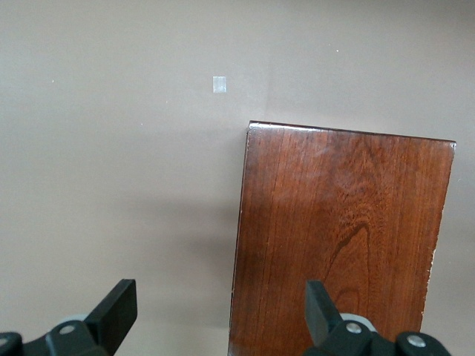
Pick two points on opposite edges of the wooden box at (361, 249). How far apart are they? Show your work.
Real size ≈ 25.6 cm
Endpoints: (237, 237), (432, 257)
Apparent size = √((432 − 237)² + (257 − 237)²) = 196 px
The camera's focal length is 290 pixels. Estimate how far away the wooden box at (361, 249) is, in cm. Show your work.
Distance = focal length × real size / apparent size = 290 × 25.6 / 196 = 37.9 cm
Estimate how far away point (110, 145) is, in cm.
55.5
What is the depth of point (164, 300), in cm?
60.0
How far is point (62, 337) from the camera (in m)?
0.102
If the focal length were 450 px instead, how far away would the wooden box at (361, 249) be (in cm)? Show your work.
Distance = focal length × real size / apparent size = 450 × 25.6 / 196 = 58.8 cm
